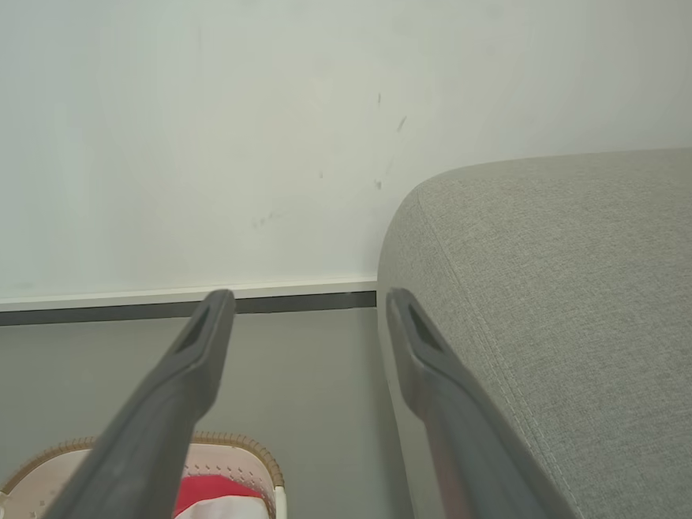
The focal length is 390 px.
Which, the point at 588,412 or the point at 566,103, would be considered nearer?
the point at 588,412

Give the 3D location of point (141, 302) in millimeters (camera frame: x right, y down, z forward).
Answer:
(-392, 82, 703)

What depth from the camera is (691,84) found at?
21.58 inches

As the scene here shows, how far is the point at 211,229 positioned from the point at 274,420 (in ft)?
1.080

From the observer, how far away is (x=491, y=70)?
53.5 cm

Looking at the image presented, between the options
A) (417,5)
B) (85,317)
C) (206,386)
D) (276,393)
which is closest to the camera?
(206,386)

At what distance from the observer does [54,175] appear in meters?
0.580

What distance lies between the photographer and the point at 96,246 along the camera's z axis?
0.647 meters

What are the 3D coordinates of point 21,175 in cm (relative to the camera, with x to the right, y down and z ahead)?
(-51.5, -13.5, 57.6)

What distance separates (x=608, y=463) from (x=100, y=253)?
747 millimetres

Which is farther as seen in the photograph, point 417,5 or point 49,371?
point 49,371

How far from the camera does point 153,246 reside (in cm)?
65.3

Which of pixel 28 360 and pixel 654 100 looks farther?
pixel 28 360

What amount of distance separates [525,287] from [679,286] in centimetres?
8.8

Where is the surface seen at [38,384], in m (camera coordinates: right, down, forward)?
(-0.541, 0.218, 0.613)

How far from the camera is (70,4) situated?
46.9 centimetres

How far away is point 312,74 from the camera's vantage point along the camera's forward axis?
20.79 inches

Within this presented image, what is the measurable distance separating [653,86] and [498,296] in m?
0.492

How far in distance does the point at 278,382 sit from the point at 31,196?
1.666 feet

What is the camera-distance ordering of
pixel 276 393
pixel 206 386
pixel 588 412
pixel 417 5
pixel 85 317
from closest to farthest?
pixel 206 386 → pixel 588 412 → pixel 417 5 → pixel 276 393 → pixel 85 317

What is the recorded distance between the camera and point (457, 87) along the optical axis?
0.545 metres

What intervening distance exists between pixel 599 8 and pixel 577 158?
0.743ft

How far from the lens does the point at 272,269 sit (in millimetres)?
687
